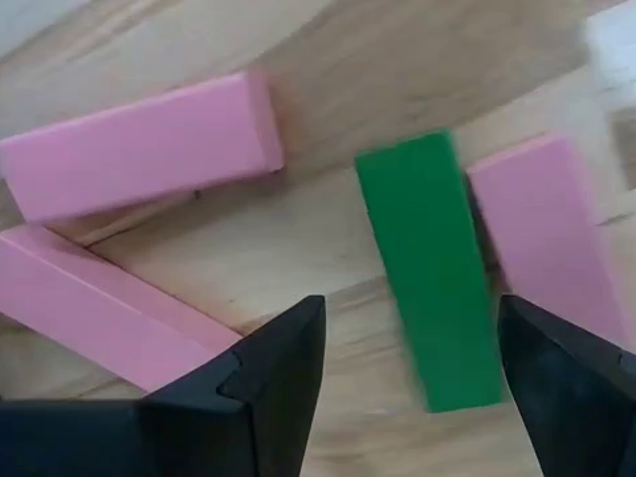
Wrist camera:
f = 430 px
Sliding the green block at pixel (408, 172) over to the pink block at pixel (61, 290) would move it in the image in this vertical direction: down.
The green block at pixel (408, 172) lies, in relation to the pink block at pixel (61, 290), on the right side of it in the image.
